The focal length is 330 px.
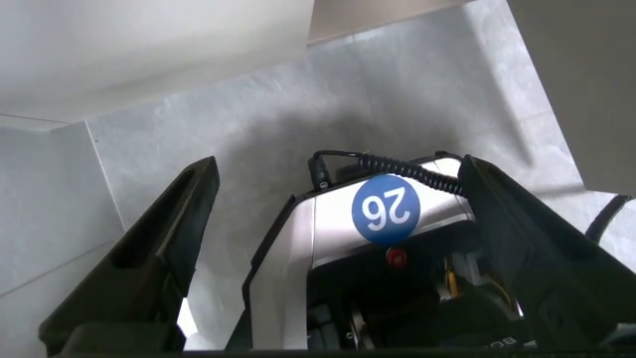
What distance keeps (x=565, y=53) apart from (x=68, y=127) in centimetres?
82.8

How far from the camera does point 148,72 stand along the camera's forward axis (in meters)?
0.39

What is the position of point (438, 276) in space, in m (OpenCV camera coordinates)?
(0.209, 0.159, 0.548)

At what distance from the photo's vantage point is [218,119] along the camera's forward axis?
2.067 feet

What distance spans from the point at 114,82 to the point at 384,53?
485 millimetres

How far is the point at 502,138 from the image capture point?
0.70 metres

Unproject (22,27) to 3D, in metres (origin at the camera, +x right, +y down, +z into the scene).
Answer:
(-0.207, -0.111, 0.227)

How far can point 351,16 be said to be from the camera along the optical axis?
1.584ft

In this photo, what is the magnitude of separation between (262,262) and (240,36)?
0.29 meters

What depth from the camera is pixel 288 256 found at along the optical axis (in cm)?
44.6

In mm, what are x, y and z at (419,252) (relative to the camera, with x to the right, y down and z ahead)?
(148, 97, 460)

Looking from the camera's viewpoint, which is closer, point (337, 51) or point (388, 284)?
point (388, 284)

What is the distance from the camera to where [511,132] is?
0.70 m

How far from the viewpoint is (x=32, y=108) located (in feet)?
1.26

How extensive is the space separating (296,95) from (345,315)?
414 mm

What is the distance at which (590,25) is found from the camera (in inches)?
17.41

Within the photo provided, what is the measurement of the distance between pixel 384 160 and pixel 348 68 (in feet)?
0.97

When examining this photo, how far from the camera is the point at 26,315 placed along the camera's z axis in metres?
0.39

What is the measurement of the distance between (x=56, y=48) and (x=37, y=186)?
0.29 meters

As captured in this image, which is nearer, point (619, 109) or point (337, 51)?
point (619, 109)

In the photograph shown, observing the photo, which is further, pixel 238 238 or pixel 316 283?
pixel 238 238
